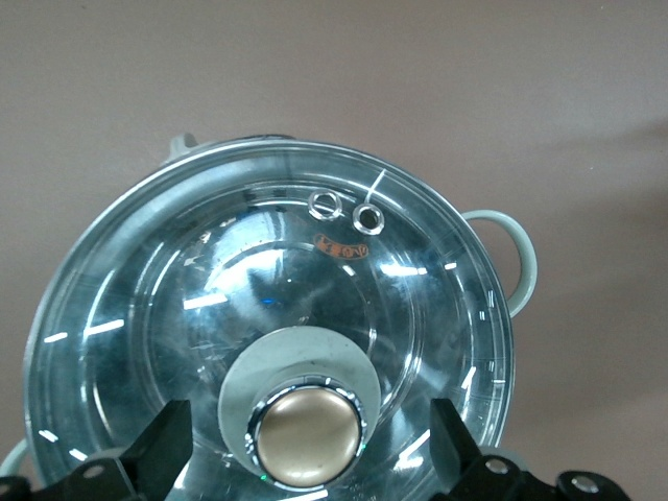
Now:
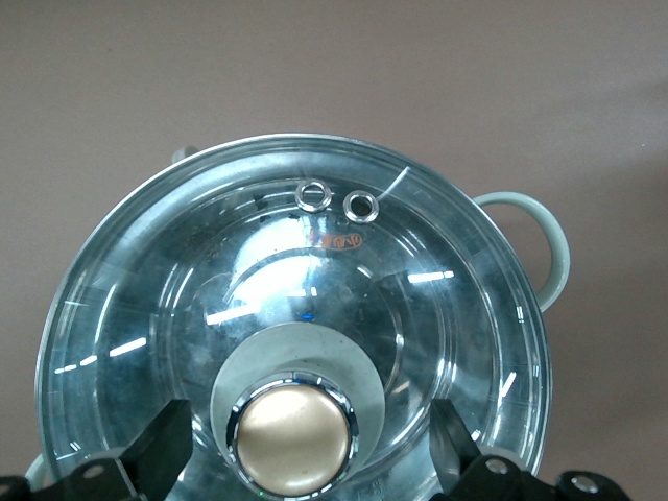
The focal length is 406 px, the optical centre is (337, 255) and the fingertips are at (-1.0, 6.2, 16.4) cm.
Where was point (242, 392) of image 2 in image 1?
[258, 394]
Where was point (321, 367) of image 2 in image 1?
[327, 368]
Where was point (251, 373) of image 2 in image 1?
[260, 372]
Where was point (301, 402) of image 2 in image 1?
[317, 404]
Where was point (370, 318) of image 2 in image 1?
[345, 313]
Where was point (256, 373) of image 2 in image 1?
[265, 372]
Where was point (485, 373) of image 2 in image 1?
[454, 368]
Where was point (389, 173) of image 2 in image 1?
[394, 188]
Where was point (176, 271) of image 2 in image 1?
[158, 257]
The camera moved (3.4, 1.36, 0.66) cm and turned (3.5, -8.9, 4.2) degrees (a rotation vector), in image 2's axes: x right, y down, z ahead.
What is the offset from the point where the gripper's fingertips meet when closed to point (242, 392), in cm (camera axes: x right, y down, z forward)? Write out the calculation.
In image 1: (258, 394)
Lens distortion: small
Without the rotation = (258, 394) rotated by (-3.5, 8.9, -4.2) degrees = (332, 423)
Shift in x = 332 - 242 = 90 px
Pixels from centre = 332 - 337 = -5 px
Depth = (focal length · move right - pixels from centre · move ahead) / shift = (406 · 3.4 - (-5) · 0.66) / 90 = (1380.4 - (-3.3)) / 90 = 1383.7 / 90 = 15.4 cm
Right of the camera = (x - centre x) · depth / focal length = (242 - 337) · 15.4 / 406 = -3.6 cm
Down from the camera = (y - centre y) · depth / focal length = (392 - 255) · 15.4 / 406 = 5.2 cm
Offset = (right, down, depth) - fingertips = (-3.6, 5.2, 15.4) - (-1.0, 6.2, 16.4) = (-2.6, -1.0, -1.0) cm
Would closing now pinch that exact spot? maybe
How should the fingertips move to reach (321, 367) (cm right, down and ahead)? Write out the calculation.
In image 1: (327, 368)
Lens distortion: small
Without the rotation = (327, 368) rotated by (-3.5, 8.9, -4.2) degrees = (400, 395)
Shift in x = 400 - 321 = 79 px
Pixels from centre = 400 - 337 = 63 px
Depth = (focal length · move right - pixels from centre · move ahead) / shift = (406 · 3.4 - 63 · 0.66) / 79 = (1380.4 - 41.58) / 79 = 1338.82 / 79 = 16.9 cm
Right of the camera = (x - centre x) · depth / focal length = (321 - 337) · 16.9 / 406 = -0.7 cm
Down from the camera = (y - centre y) · depth / focal length = (367 - 255) · 16.9 / 406 = 4.7 cm
Offset = (right, down, depth) - fingertips = (-0.7, 4.7, 16.9) - (-1.0, 6.2, 16.4) = (0.3, -1.5, 0.5) cm
Would closing now pinch that exact spot? maybe
